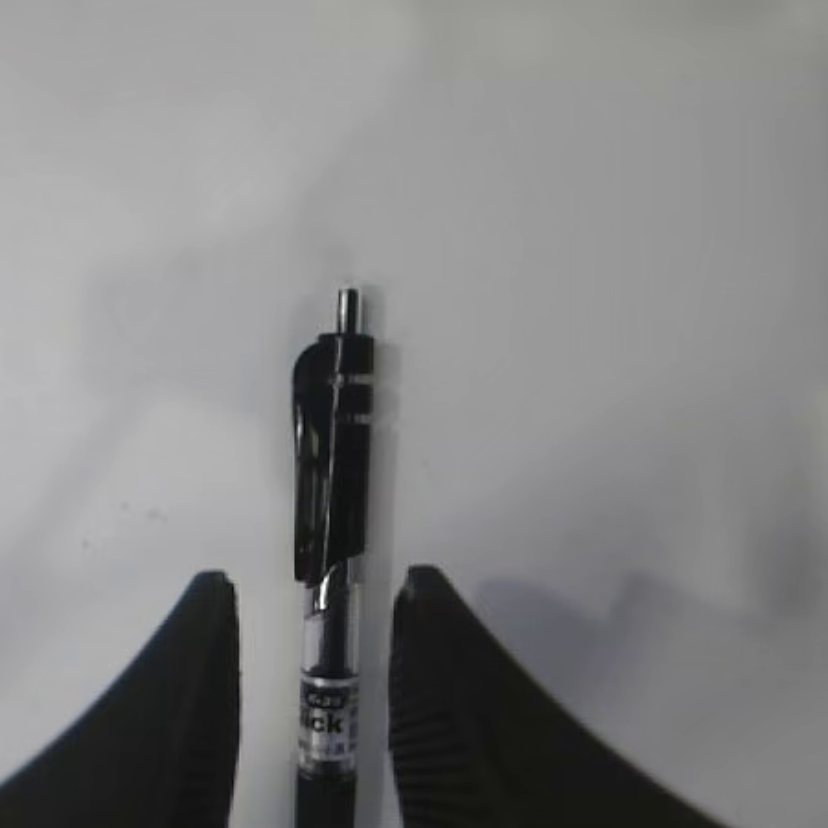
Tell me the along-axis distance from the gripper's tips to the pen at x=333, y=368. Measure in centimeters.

6.1

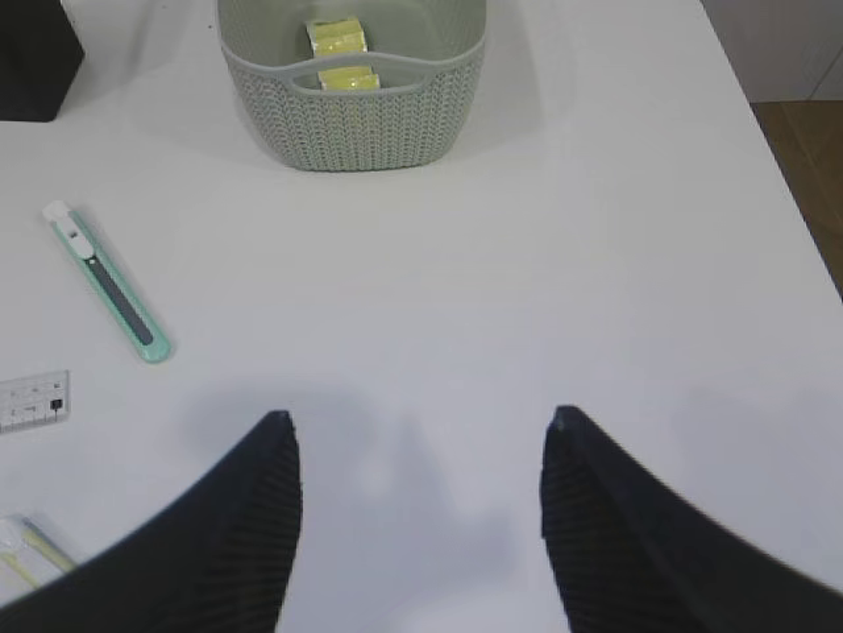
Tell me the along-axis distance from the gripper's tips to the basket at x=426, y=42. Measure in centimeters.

42.7

